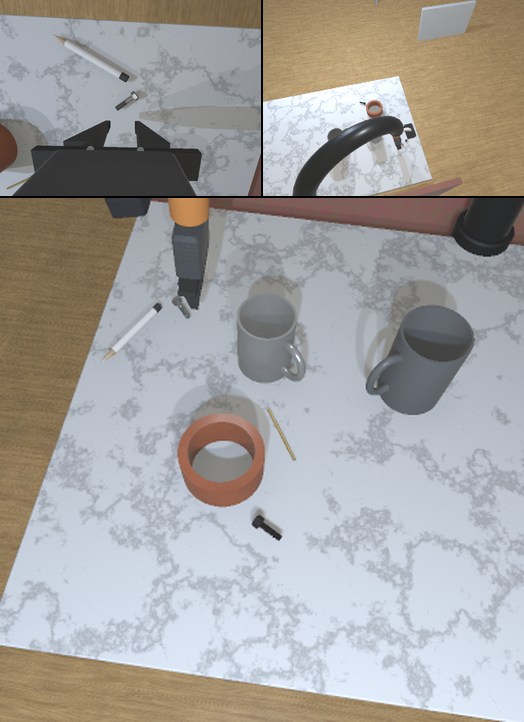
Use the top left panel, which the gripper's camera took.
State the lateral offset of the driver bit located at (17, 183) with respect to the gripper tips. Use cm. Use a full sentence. To be in line with the driver bit located at (17, 183), the fingertips should slide 19.4 centimetres to the left.
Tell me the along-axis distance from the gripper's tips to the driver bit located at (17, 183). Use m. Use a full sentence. The remaining forward travel before the fingers are even with the driver bit located at (17, 183) is 0.029 metres.
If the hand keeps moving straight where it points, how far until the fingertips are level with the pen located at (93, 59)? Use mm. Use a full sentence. Counting only the direction the gripper points, the pen located at (93, 59) is ahead of the jaw tips by 24 millimetres.
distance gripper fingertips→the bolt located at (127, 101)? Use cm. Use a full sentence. The distance separating the bolt located at (127, 101) from the fingertips is 3.4 centimetres.
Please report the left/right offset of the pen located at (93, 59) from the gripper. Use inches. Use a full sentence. I need to move sideways to line up with the pen located at (93, 59), and the move is 1.6 inches to the left.
